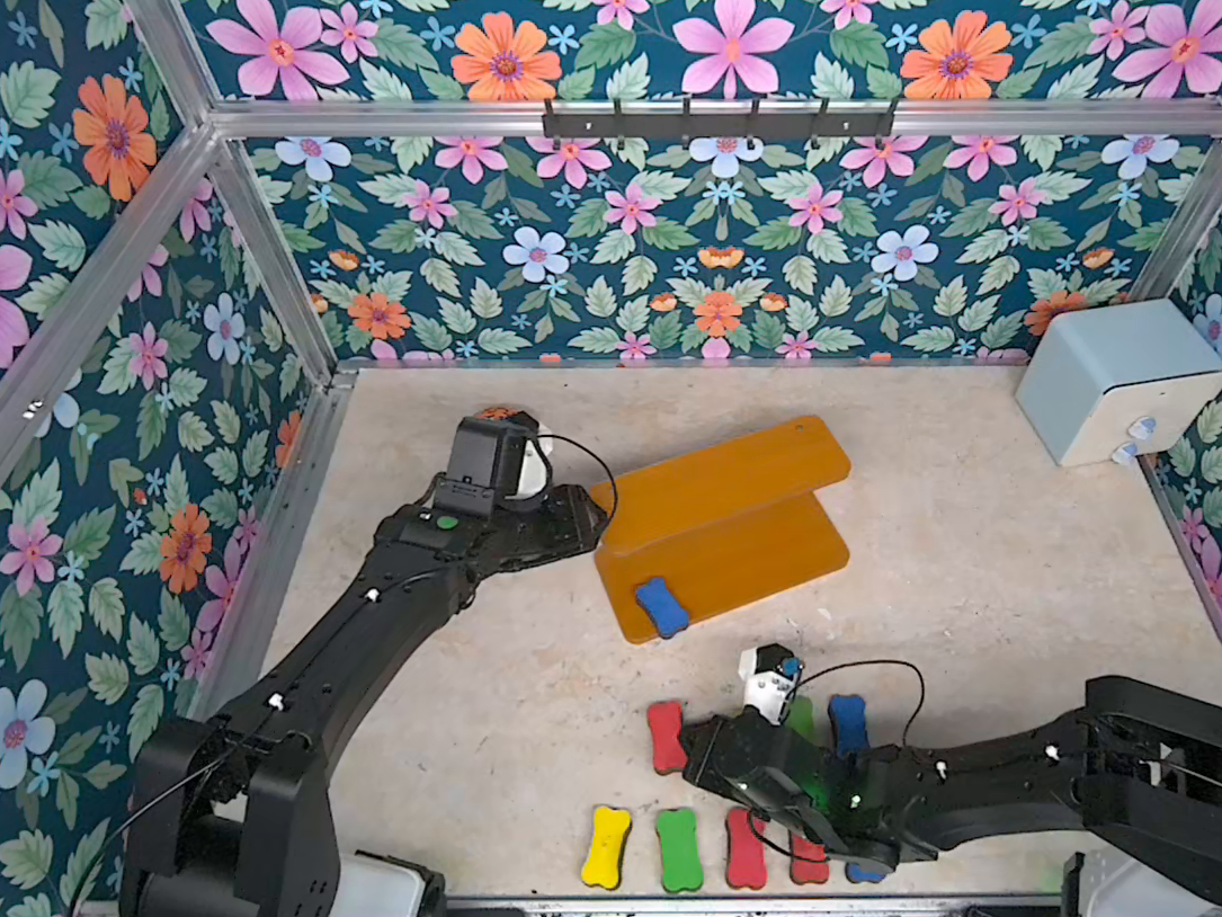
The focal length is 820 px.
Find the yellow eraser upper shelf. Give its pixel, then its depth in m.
(609, 828), 0.812 m
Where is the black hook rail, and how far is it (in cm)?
(618, 124), 93.6 cm
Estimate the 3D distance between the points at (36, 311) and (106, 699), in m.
0.386
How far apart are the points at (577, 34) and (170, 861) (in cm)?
81.9
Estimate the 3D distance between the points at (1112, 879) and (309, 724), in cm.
55.7
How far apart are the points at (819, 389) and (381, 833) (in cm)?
79.0
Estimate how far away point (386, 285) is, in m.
1.163
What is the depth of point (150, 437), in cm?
89.5
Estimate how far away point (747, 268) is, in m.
1.147
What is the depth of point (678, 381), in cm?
121.5
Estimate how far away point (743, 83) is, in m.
0.946
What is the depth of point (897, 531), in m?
1.057
